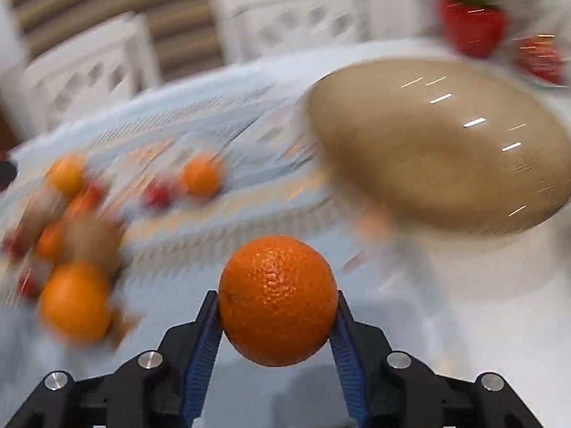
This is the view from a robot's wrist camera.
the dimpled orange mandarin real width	0.039 m
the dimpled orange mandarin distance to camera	0.095 m
